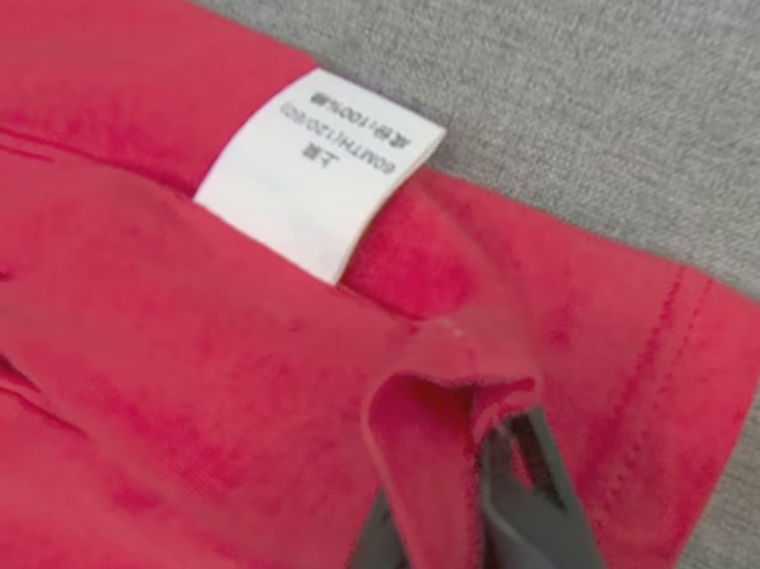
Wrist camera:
[request] What width must the gripper clear to close on the white care label (centimetres)?
[reply] 2.7 centimeters
[request] what is distance of the white care label to the camera
Measure in centimetres.
[reply] 12.6 centimeters
